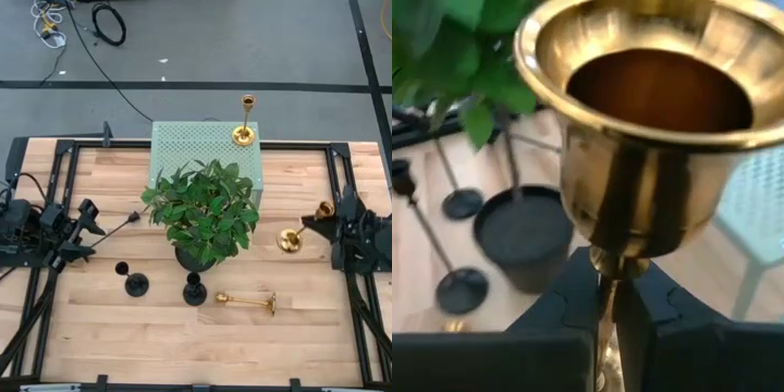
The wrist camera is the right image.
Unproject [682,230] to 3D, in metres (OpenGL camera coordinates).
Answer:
(0.019, -0.007, -0.071)

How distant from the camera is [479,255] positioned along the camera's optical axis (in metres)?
0.500

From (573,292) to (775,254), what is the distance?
10.62 inches

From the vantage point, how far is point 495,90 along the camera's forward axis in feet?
0.669

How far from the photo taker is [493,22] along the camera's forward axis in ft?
0.576

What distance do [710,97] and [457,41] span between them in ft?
0.486

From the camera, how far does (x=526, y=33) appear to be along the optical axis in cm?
6.6

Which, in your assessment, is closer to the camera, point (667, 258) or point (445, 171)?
point (667, 258)

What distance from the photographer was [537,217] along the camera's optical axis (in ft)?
1.406

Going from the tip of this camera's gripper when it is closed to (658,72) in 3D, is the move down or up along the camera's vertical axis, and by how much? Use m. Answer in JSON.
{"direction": "up", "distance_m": 0.049}

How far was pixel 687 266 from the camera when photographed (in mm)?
467

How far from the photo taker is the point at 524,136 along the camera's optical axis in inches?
28.03

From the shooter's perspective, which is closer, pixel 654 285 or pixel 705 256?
pixel 654 285

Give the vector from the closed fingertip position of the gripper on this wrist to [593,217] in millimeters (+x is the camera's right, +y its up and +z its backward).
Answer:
(-3, 15, 38)

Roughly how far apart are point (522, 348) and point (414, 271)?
0.519 meters

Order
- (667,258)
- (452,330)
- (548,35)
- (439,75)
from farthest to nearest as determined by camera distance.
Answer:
(667,258) > (452,330) > (439,75) > (548,35)

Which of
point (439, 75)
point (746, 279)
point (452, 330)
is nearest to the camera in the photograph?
point (439, 75)

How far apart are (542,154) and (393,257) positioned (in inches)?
12.20

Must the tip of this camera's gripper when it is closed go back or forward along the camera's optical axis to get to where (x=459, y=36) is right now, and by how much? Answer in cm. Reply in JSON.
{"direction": "forward", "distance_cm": 6.9}

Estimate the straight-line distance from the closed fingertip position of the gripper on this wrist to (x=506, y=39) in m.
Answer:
0.141

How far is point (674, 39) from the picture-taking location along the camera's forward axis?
83 mm

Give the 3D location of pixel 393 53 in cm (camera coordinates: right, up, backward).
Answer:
(-10.4, 7.6, -18.2)

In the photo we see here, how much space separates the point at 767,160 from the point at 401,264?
0.491 metres

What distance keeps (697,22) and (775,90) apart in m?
0.024

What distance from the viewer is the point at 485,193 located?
596 mm

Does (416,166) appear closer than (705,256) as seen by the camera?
No

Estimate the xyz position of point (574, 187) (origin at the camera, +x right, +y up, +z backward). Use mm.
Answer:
(-3, 2, -71)
